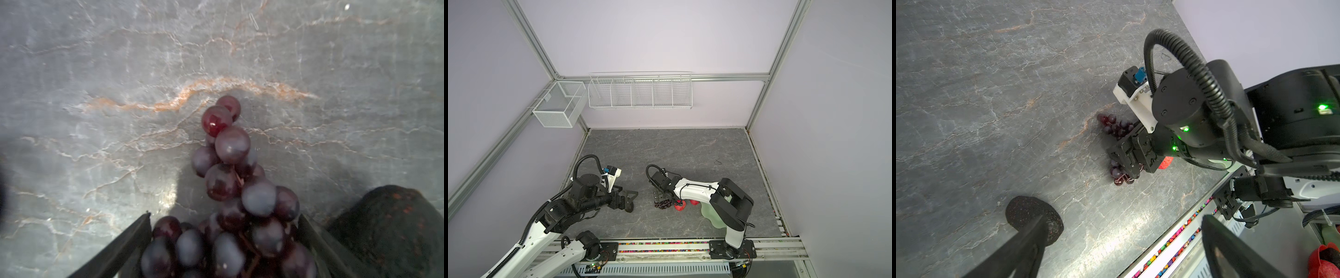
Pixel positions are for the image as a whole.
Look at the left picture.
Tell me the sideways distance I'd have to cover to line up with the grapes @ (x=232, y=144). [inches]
0.2 right
